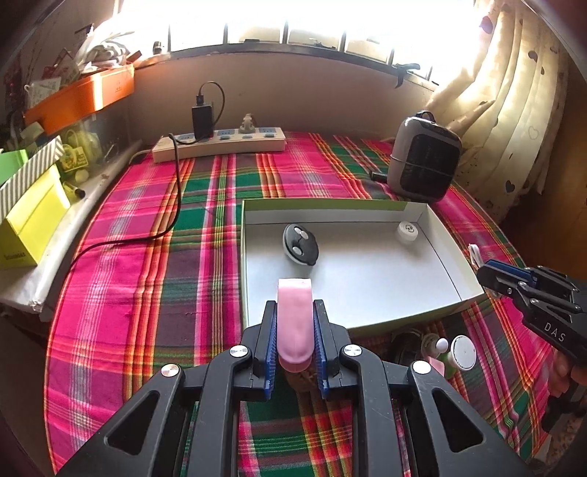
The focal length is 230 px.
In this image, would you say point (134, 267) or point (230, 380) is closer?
point (230, 380)

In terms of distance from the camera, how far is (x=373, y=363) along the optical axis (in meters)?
0.069

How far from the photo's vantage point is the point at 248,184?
1.016 ft

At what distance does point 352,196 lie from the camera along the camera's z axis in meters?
0.316

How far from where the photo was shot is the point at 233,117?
467 mm

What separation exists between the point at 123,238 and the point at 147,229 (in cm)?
3.4

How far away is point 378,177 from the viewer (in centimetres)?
36.0

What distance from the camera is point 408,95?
45.4cm

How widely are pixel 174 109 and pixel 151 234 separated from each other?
1.292 ft

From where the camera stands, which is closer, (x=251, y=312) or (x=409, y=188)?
(x=251, y=312)

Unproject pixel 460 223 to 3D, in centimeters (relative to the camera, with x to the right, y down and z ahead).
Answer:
(29.4, -4.6, 31.7)

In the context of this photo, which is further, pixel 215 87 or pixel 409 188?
pixel 215 87

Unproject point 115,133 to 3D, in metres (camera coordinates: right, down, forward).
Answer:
(-0.406, -0.265, 0.346)

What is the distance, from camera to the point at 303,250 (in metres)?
0.211

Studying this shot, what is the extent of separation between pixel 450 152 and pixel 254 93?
0.434 meters

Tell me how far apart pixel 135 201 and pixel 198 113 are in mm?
191

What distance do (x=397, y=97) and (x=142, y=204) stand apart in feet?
2.069

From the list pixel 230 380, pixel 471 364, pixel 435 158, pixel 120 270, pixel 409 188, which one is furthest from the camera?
pixel 409 188

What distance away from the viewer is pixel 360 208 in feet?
0.845

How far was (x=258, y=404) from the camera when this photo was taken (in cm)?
13.4

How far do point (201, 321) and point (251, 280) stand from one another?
59mm

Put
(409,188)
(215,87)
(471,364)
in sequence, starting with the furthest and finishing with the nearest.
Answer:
(215,87) > (409,188) > (471,364)

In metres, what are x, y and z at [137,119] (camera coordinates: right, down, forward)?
(-0.389, -0.324, 0.396)
